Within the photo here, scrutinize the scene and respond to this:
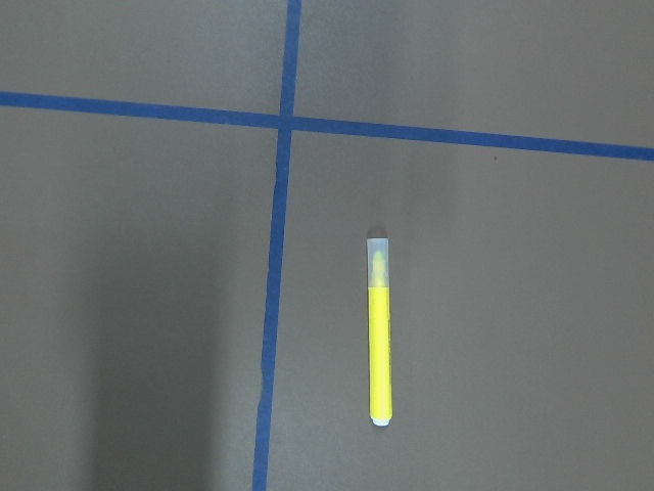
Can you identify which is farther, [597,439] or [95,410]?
[597,439]

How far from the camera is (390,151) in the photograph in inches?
13.99

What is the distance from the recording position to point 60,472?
333mm

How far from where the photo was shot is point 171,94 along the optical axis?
34.5cm

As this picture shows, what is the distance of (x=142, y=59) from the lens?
0.344m

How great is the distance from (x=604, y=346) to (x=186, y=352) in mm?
317

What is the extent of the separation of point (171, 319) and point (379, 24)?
269 millimetres

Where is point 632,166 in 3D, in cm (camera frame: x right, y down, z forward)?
(23.9, -6.1, 36.9)

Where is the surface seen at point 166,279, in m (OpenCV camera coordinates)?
(-0.117, 0.026, 0.341)

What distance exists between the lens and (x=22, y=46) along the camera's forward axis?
1.110 feet

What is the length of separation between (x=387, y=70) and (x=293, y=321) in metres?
0.202

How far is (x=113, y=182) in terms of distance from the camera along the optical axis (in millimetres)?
340

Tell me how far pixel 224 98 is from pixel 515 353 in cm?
29.0

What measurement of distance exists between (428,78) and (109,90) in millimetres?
236

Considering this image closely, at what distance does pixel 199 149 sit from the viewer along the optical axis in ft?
1.133

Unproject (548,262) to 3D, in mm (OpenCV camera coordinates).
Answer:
(170, 14, 362)

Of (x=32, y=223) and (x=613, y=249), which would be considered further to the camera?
(x=613, y=249)

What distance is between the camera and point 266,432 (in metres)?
0.344

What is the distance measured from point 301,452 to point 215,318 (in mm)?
117

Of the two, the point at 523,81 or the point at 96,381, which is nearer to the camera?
the point at 96,381

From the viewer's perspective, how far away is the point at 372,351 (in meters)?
0.347
